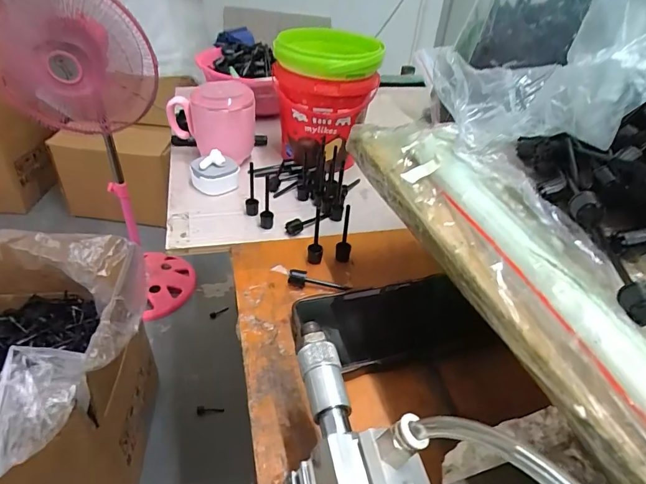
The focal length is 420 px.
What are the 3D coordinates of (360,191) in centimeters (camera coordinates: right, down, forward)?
(4.9, -6.5, 54.2)

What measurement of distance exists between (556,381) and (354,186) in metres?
0.402

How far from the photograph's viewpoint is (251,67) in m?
0.638

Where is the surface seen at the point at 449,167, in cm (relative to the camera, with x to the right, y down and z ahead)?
(8.5, -5.0, 28.0)

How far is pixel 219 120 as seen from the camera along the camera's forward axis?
1.727ft

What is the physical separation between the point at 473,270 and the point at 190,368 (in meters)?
1.037

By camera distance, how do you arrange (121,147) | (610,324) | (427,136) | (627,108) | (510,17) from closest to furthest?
(610,324)
(627,108)
(427,136)
(510,17)
(121,147)

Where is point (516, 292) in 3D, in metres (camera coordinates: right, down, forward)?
(0.092, 0.024, 0.198)

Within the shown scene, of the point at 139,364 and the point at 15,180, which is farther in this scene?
the point at 15,180

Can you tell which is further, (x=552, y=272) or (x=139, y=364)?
(x=139, y=364)

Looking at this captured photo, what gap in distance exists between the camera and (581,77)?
0.741ft

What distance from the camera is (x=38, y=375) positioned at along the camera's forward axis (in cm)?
55.4

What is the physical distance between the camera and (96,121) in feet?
3.146

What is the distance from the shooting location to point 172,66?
1468mm

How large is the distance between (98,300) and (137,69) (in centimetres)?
52.4

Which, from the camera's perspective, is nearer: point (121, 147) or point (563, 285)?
point (563, 285)

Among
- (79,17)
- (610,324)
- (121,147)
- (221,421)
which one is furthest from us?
(121,147)

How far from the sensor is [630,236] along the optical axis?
0.224 metres

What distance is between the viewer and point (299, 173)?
531 millimetres

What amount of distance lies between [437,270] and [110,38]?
859 millimetres

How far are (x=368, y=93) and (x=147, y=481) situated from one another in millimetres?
960

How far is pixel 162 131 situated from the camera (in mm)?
1474

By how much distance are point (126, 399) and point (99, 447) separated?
98 mm
